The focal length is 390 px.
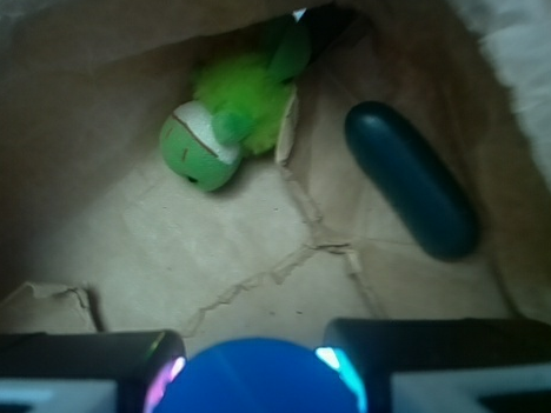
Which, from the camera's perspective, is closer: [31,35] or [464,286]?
[31,35]

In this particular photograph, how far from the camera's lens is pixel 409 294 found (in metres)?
0.161

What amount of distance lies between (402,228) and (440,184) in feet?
0.089

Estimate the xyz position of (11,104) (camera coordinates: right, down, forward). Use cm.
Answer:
(-8.8, -3.5, 12.1)

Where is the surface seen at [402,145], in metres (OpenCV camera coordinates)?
(0.049, -0.024, 0.155)

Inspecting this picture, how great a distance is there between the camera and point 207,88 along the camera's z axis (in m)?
0.147

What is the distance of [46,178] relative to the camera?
0.154 metres

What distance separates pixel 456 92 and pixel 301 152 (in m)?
0.061

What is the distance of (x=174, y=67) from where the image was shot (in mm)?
157

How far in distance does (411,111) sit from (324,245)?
64 mm

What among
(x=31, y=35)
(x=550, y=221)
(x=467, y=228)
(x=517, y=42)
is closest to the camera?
(x=517, y=42)

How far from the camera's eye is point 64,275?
0.163 m

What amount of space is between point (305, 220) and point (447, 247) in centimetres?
5.8

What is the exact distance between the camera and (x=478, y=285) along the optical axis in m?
0.164

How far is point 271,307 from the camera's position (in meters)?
0.167

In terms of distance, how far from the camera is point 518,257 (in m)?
0.145

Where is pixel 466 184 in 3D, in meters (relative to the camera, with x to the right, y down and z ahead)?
(0.073, -0.009, 0.153)

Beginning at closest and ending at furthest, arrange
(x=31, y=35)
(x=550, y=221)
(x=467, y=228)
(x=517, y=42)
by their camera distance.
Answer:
(x=517, y=42)
(x=31, y=35)
(x=550, y=221)
(x=467, y=228)

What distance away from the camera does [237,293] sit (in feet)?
0.548

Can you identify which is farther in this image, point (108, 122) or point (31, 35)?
point (108, 122)

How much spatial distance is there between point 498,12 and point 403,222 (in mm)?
113

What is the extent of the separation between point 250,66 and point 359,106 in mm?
47

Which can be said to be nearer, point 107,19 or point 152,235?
point 107,19
